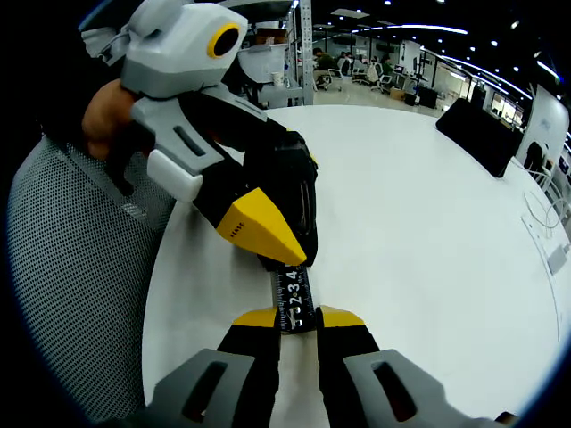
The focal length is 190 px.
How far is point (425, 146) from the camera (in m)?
0.28
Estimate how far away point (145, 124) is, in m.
0.07
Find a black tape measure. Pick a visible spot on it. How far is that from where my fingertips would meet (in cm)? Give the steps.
Where the fingertips would meet: pixel (298, 305), depth: about 12.5 cm
Black tape measure: pixel (290, 280), depth: about 12.6 cm
Ahead = object depth - fingertip depth = 12.6 - 12.5 = 0.1 cm
Right of the fingertips: about -0.6 cm
Down from the fingertips: about -1.9 cm
Distance = sqrt(ahead^2 + right^2 + down^2) = sqrt(0.1^2 + (-0.6)^2 + (-1.9)^2) = 2.0 cm
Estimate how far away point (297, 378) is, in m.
0.09
